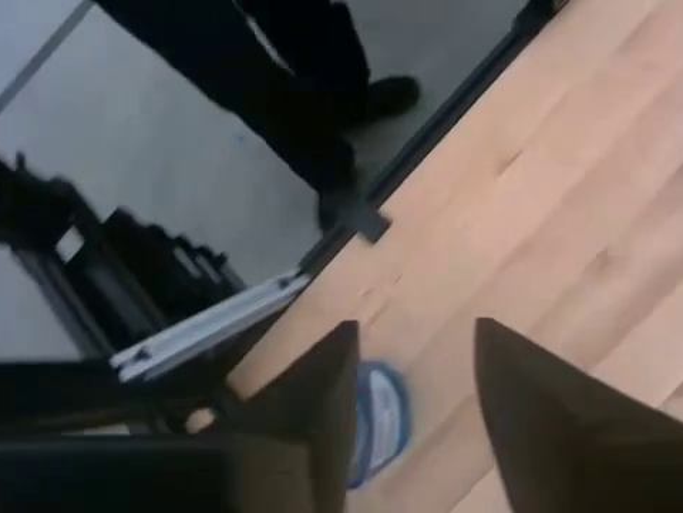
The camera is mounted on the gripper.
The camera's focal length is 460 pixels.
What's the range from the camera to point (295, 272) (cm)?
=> Approximately 39.5 cm.
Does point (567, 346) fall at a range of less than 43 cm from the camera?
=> Yes.
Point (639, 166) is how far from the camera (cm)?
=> Approximately 32.0 cm.
